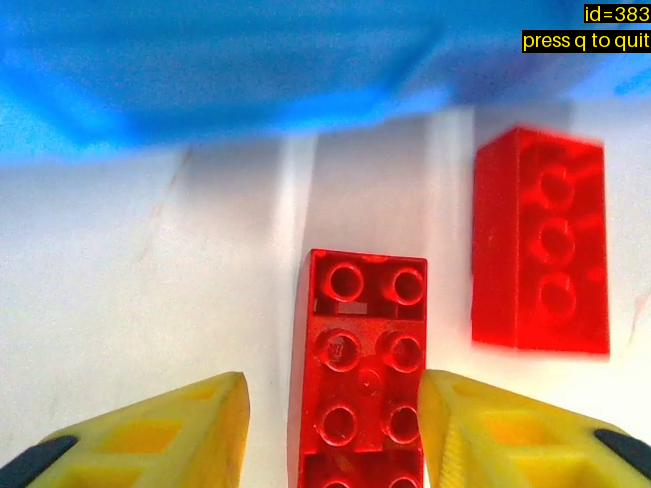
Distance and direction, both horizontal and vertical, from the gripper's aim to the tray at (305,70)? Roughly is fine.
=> Go 5 mm left and 69 mm up.
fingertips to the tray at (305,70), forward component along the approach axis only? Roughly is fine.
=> It's 11 mm.
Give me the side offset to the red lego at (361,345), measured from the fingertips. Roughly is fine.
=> Roughly 7 mm right.
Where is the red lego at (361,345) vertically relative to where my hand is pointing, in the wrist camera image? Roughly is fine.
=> Just 5 mm up.
